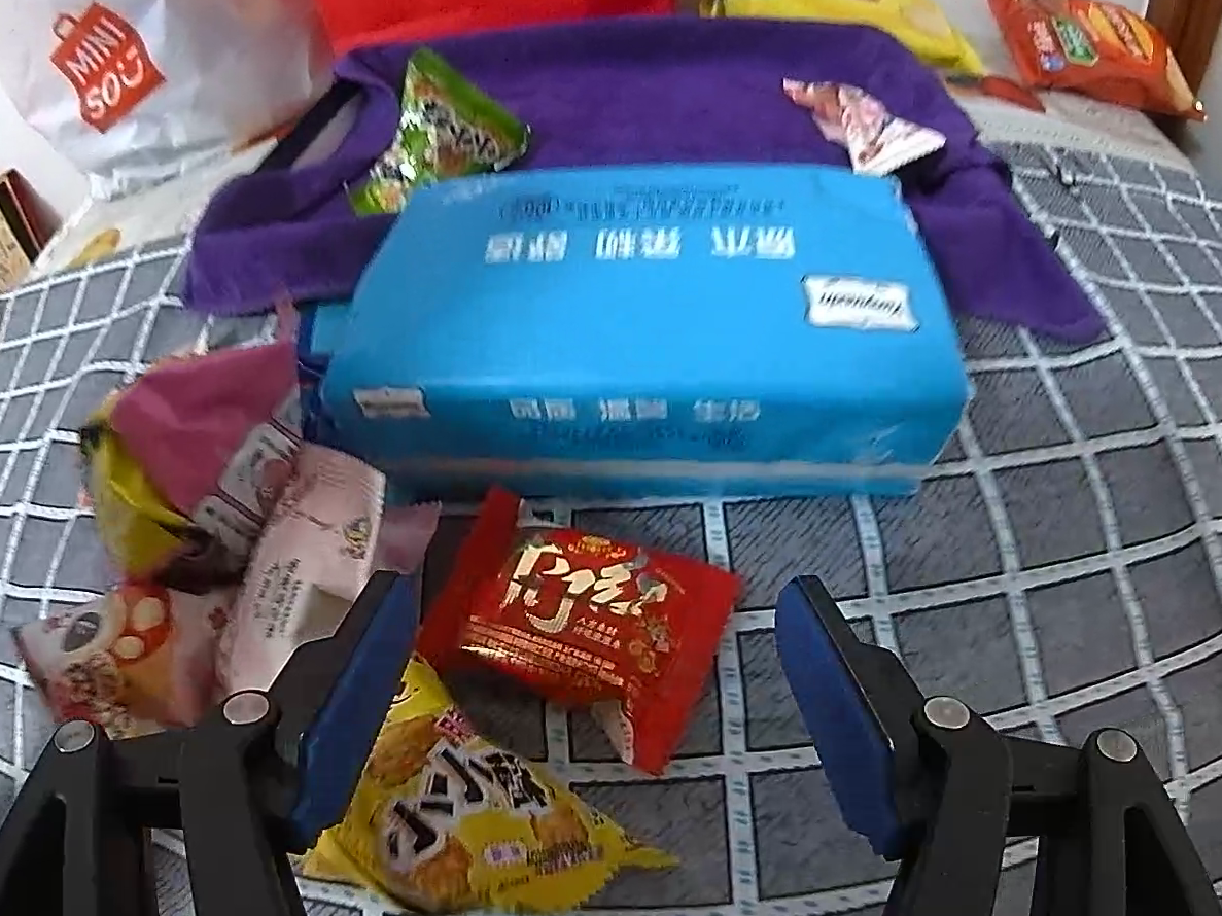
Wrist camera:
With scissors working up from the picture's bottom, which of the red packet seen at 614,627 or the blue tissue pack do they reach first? The red packet.
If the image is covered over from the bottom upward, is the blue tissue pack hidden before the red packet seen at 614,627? No.
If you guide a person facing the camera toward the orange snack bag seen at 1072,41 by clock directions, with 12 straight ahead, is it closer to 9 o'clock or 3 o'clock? 9 o'clock.
